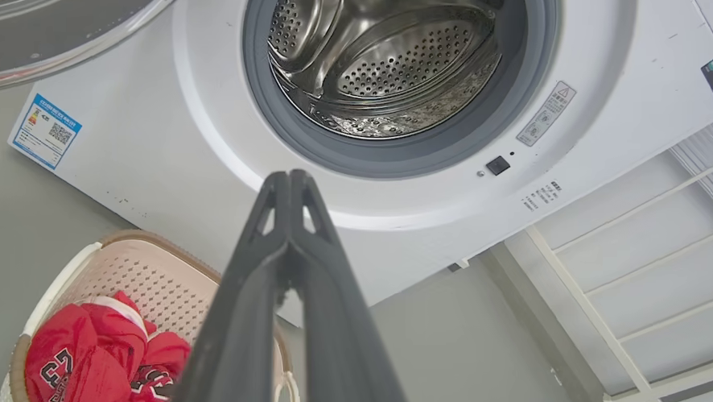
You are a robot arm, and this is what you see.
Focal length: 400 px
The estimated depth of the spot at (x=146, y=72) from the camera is forty-two centimetres.
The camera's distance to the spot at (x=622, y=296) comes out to one hundred seventy-nine centimetres.
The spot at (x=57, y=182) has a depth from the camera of fifty-four centimetres.
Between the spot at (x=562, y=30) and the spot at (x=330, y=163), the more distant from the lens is the spot at (x=330, y=163).
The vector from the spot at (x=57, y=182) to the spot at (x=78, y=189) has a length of three centimetres.
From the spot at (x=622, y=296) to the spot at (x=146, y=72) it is one hundred ninety-six centimetres.
